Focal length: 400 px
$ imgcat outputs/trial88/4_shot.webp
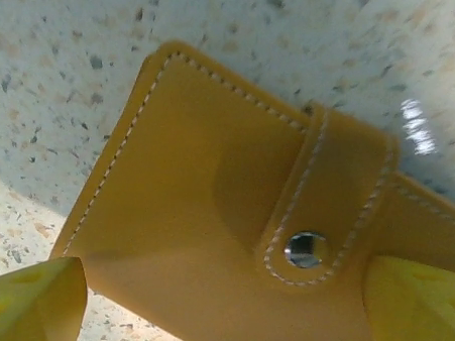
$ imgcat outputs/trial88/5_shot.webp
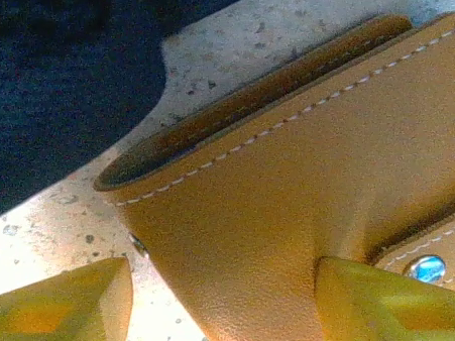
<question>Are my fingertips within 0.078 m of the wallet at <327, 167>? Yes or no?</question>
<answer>yes</answer>
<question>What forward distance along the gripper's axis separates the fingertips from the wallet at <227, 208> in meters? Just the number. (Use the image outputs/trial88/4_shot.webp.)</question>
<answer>0.007</answer>
